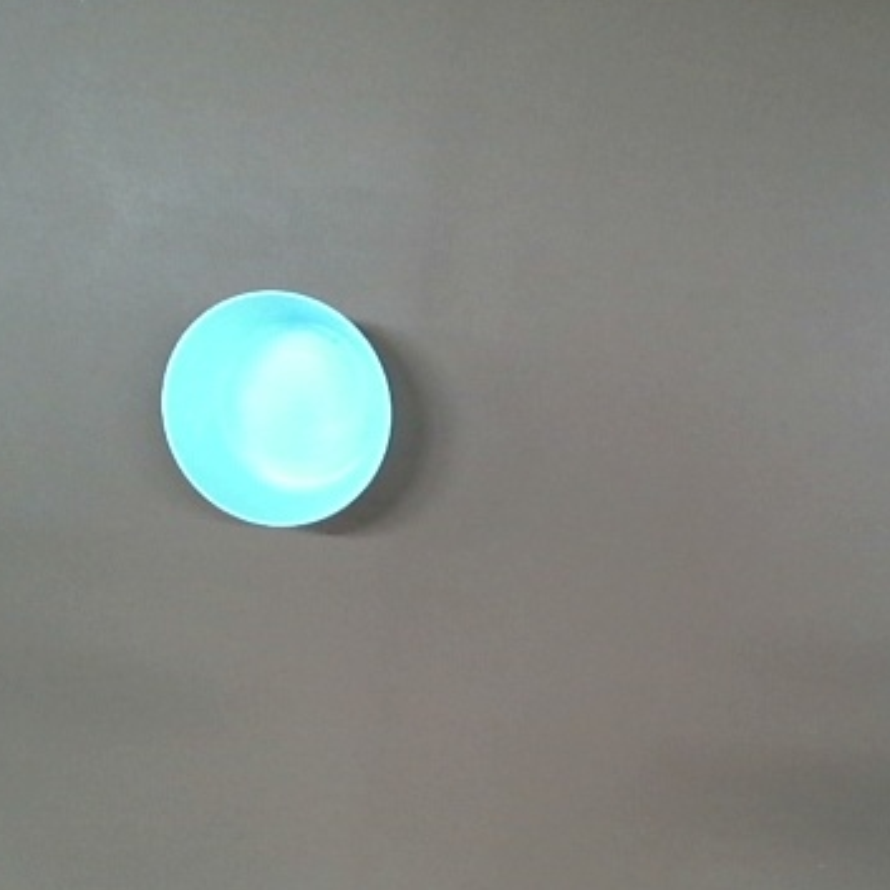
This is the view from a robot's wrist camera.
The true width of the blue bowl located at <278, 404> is 118 mm.
